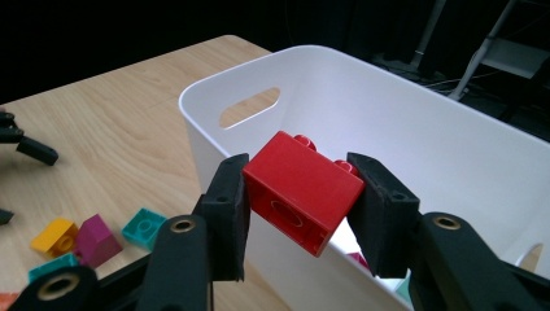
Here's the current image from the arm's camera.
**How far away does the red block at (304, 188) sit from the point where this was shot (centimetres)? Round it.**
Approx. 9 centimetres.

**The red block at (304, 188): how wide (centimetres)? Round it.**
Approx. 3 centimetres.

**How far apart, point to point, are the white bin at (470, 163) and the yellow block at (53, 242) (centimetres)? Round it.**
Approx. 37 centimetres.

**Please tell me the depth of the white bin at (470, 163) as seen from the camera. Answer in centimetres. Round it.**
Approx. 24 centimetres.

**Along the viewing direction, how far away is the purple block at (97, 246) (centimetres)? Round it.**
Approx. 25 centimetres.

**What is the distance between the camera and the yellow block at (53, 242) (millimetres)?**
Approx. 249 millimetres.

